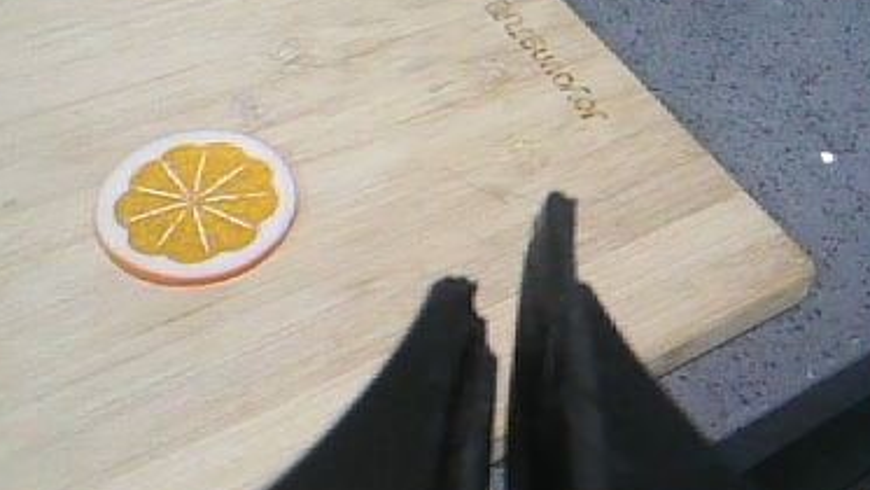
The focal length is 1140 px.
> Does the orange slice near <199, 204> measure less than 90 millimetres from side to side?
Yes.
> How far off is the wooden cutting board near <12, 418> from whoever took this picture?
289 millimetres.
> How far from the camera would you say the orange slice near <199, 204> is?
341 millimetres.
